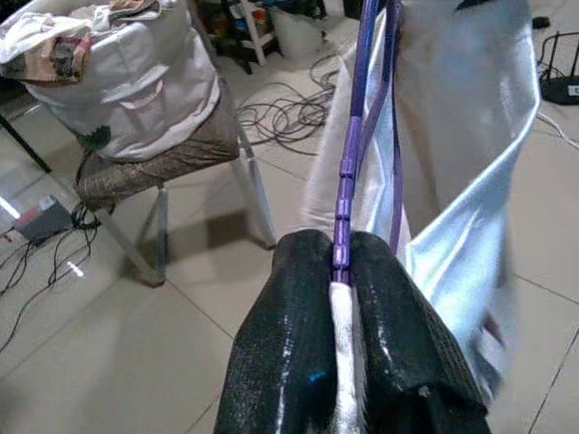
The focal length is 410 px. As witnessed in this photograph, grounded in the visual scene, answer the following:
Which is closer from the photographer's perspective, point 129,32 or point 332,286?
point 332,286

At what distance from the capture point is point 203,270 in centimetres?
116.1

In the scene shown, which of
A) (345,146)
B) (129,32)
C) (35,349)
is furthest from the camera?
(35,349)

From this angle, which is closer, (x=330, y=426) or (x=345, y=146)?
(x=330, y=426)

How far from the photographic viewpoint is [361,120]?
0.364ft

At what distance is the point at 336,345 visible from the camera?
66 millimetres

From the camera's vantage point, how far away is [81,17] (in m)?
0.874

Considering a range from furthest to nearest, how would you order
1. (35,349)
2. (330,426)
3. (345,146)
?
(35,349) > (345,146) > (330,426)

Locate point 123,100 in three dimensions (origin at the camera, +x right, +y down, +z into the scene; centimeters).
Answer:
(-33.2, -23.4, 80.8)

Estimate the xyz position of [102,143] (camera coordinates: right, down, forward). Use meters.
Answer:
(-0.406, -0.160, 0.880)

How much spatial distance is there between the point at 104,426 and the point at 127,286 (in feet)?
1.236

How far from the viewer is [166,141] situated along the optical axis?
2.934 ft

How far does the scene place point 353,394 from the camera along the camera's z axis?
2.52 inches

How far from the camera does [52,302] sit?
1202mm

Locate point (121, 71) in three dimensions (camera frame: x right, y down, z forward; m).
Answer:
(-0.325, -0.281, 0.778)

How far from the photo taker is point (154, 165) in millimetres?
898

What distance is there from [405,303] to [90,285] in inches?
51.70

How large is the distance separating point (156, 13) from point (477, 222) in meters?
0.789

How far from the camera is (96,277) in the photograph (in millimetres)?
1229

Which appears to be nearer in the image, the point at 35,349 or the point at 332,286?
the point at 332,286

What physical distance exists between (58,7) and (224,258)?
2.359 feet

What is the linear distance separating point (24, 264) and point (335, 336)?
1.537 metres

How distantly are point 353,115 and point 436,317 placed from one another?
0.208 feet
